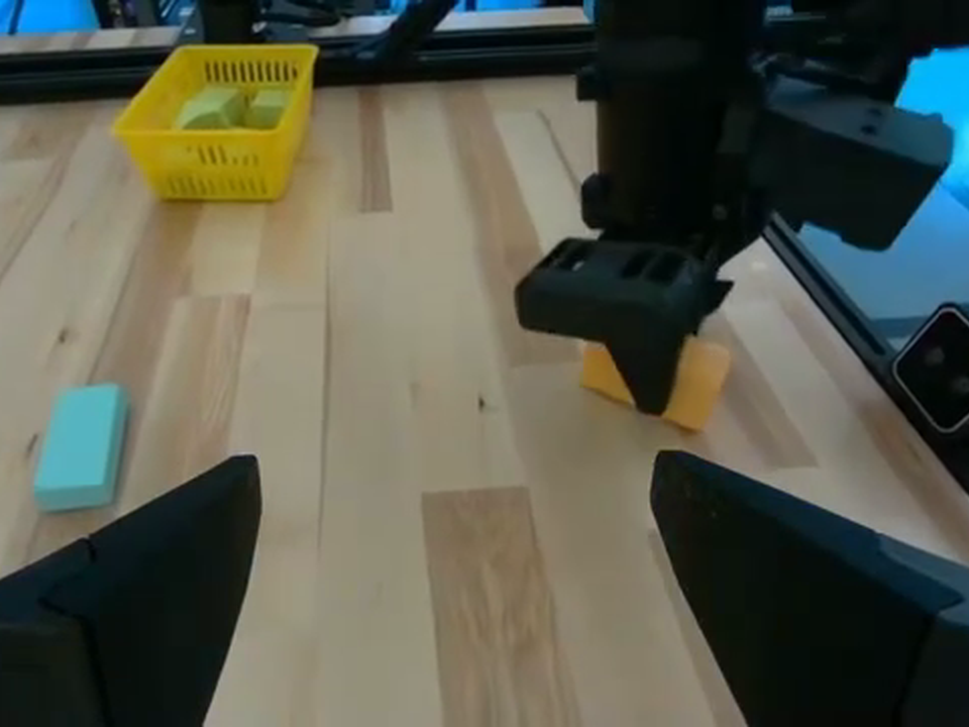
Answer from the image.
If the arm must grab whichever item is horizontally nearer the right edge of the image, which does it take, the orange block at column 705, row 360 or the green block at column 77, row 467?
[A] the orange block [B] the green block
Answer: [A] the orange block
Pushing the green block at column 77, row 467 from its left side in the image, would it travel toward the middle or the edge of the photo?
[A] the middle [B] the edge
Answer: [A] the middle
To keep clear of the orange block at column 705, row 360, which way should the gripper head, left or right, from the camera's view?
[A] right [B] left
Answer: [B] left
